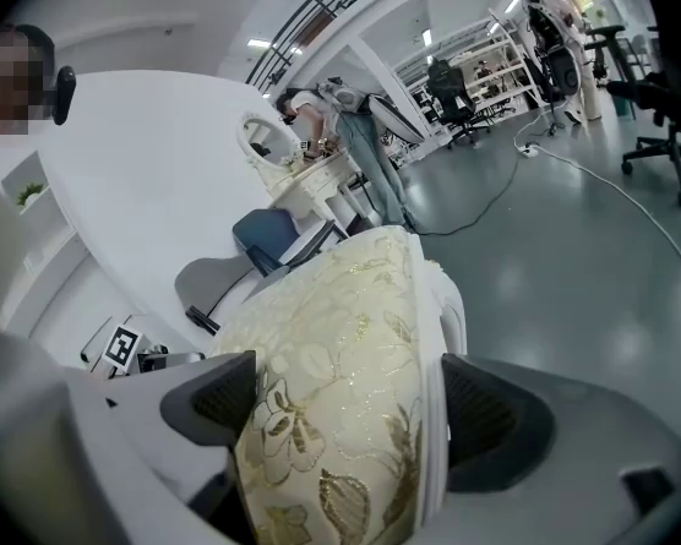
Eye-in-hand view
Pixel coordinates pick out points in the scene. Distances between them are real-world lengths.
- dist the spot at column 474, row 274 to the spot at column 256, row 141: 1.98 m.
- dist the spot at column 257, row 184 to the spot at column 265, row 216: 0.40 m.
- dist the spot at column 287, row 181 to the spot at column 257, row 257: 0.72 m.
- the spot at column 257, row 184 camera range: 1.41 m.
- farther target (the spot at column 256, row 141, the spot at column 257, row 257): The spot at column 256, row 141.
- the spot at column 265, row 216 camera range: 1.26 m.
- estimated depth of the spot at column 474, row 274: 0.69 m.
